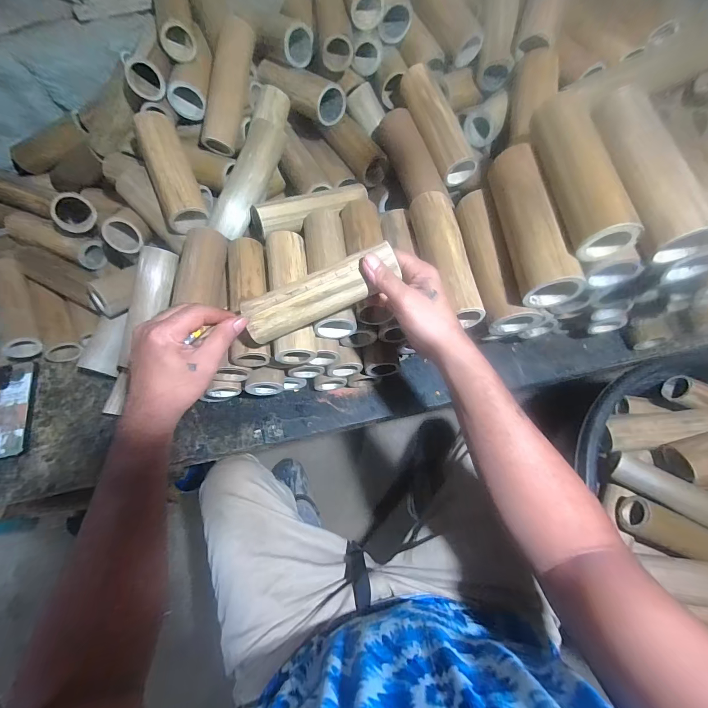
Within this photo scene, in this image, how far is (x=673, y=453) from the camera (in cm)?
51.0

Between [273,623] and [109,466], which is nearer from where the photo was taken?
[109,466]

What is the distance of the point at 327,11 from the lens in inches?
19.10

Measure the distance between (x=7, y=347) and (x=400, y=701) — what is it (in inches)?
29.06

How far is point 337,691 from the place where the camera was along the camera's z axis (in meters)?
0.27

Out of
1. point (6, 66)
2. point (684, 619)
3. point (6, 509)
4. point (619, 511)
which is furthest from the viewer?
point (6, 509)

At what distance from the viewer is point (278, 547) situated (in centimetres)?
50.6

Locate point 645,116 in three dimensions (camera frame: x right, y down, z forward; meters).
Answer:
(0.275, -0.224, 0.316)

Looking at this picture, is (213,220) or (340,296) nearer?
(340,296)

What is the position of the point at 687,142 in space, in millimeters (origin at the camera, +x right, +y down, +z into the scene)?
(480, -304, 482)

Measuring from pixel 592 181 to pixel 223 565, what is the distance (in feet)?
2.12

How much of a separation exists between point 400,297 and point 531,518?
0.794 feet

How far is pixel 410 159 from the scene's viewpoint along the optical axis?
475 millimetres

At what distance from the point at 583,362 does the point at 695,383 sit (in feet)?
0.59

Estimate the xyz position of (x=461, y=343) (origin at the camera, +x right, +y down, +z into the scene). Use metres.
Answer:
(0.104, -0.010, 0.324)

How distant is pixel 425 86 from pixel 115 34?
638 mm

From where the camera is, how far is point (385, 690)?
261 millimetres

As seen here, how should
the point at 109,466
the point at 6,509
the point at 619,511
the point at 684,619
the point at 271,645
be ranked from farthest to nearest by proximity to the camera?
1. the point at 6,509
2. the point at 619,511
3. the point at 271,645
4. the point at 109,466
5. the point at 684,619

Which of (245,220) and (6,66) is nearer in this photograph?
(245,220)

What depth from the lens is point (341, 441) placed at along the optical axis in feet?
3.39

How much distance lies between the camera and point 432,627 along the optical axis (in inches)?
13.16

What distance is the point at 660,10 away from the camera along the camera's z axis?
0.45 meters
